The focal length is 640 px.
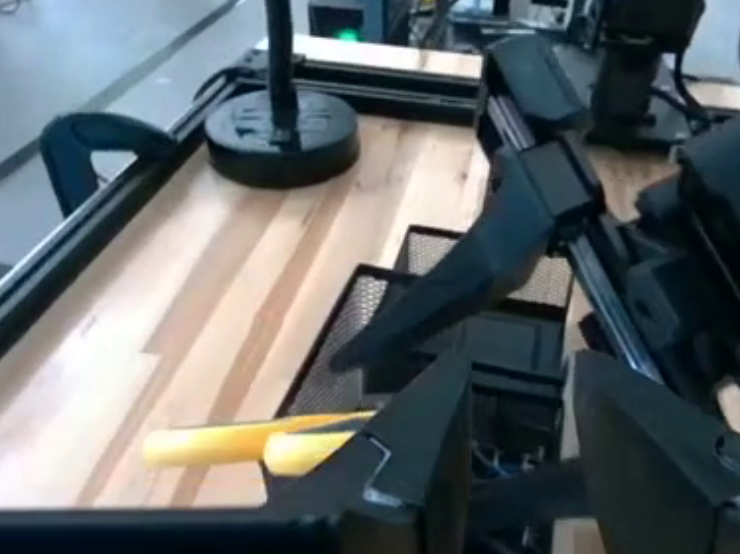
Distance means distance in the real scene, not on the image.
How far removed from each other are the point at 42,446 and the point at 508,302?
26.5cm

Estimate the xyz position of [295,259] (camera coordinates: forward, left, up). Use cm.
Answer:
(46.2, 5.0, 1.2)

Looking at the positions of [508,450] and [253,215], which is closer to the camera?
[508,450]

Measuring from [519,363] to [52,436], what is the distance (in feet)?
0.817

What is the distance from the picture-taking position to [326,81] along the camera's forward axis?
26.49 inches

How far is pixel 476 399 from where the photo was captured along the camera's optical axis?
0.319 m

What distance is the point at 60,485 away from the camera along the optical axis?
33.0 cm

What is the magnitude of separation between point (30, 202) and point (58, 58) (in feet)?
3.831

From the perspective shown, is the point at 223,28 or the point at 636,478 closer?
the point at 636,478

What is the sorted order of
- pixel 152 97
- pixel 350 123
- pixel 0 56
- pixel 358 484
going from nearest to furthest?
1. pixel 358 484
2. pixel 350 123
3. pixel 152 97
4. pixel 0 56

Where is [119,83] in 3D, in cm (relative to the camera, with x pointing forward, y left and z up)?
(271.7, 97.7, 76.9)

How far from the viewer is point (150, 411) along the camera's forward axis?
362 mm

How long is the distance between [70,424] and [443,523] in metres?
0.336

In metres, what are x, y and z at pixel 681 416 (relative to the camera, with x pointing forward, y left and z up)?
(0.074, -0.038, -0.017)

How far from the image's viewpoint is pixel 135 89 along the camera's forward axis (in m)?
2.686

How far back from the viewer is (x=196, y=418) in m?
0.357

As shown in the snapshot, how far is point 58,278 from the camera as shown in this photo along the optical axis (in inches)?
17.26

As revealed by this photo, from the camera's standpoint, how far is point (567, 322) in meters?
0.397

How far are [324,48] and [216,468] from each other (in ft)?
1.809

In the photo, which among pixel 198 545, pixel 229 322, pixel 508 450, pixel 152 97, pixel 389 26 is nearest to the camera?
pixel 198 545

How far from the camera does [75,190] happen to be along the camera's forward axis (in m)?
0.553

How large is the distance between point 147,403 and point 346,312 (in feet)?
0.493

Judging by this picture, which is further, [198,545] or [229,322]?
[229,322]
